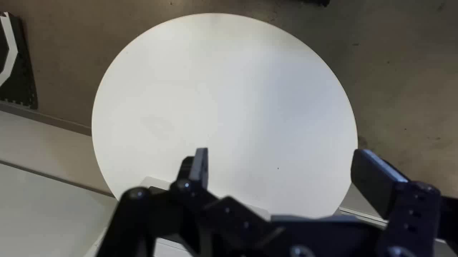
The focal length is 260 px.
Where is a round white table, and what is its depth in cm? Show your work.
Location: (229, 89)
Endpoints: (94, 99), (355, 123)
Size in the image = sqrt((355 - 94)^2 + (123 - 99)^2) = 262 px
Physical size ≈ 82.9 cm
Depth = focal length * physical size / size in the image = 260 * 82.9 / 262 = 82.3 cm
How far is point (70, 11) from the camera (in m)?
1.484
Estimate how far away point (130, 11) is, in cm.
142.5
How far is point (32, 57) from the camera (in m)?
1.645
